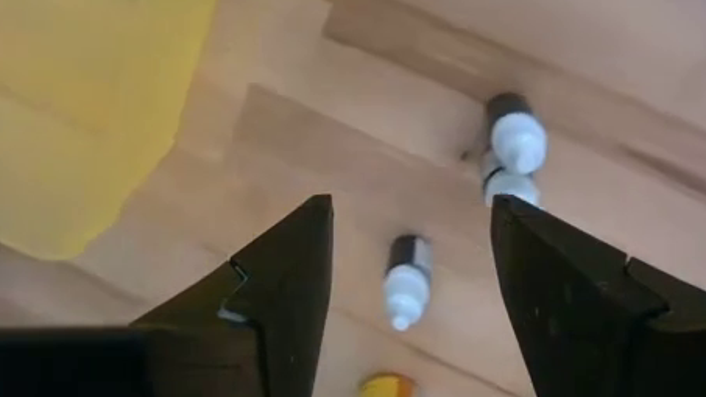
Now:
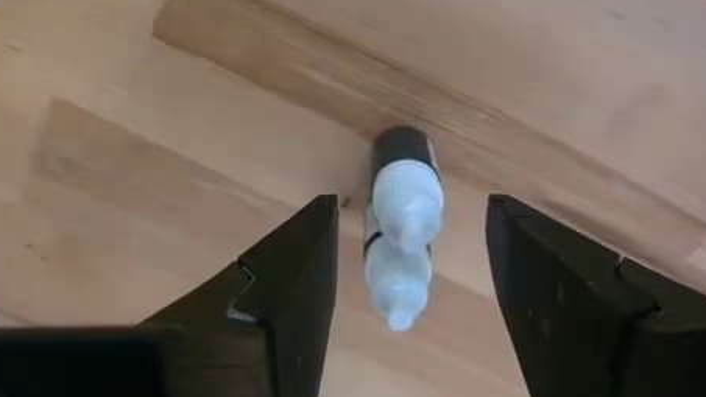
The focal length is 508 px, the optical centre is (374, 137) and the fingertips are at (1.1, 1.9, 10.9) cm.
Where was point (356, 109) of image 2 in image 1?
[471, 80]
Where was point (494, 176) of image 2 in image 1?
[583, 129]
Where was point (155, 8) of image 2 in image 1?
[324, 15]
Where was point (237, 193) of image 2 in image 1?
[380, 149]
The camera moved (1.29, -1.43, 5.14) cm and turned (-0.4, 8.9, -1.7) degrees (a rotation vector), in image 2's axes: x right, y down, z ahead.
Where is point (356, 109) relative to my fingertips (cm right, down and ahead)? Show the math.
Match in image 1: (471, 80)
Lens distortion: small
Corrected for the turn = (471, 80) rotated by (0.4, -8.9, 1.7) degrees = (393, 79)
Parallax in x = 393 - 356 = 37 px
Pixels from centre = 393 - 374 = 19 px
Depth = (focal length · move right - pixels from centre · move ahead) / parallax = (508 · 1.29 - 19 · 5.14) / 37 = (655.32 - 97.66) / 37 = 557.66 / 37 = 15.1 cm
Right of the camera = (x - centre x) · depth / focal length = (356 - 374) · 15.1 / 508 = -0.5 cm
Down from the camera = (y - centre y) · depth / focal length = (109 - 137) · 15.1 / 508 = -0.8 cm
From the fingertips = (right, down, depth) - fingertips = (-0.5, -0.8, 15.1) - (1.1, 1.9, 10.9) = (-1.6, -2.7, 4.2) cm
Between the fingers? no
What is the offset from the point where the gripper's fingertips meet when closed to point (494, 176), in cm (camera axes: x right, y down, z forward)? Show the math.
Match in image 1: (583, 129)
Lens distortion: small
Corrected for the turn = (583, 129) rotated by (0.4, -8.9, 1.7) degrees = (496, 131)
Parallax in y = 131 - 176 = -45 px
Pixels from centre = 131 - 137 = -6 px
Depth = (focal length · move down - pixels from centre · move ahead) / parallax = (508 · (-1.43) - (-6) · 5.14) / (-45) = (-726.44 - (-30.84)) / (-45) = -695.6 / (-45) = 15.5 cm
Right of the camera = (x - centre x) · depth / focal length = (494 - 374) · 15.5 / 508 = 3.7 cm
Down from the camera = (y - centre y) · depth / focal length = (176 - 137) · 15.5 / 508 = 1.2 cm
From the fingertips = (right, down, depth) - fingertips = (3.7, 1.2, 15.5) - (1.1, 1.9, 10.9) = (2.6, -0.7, 4.6) cm
Between the fingers? no
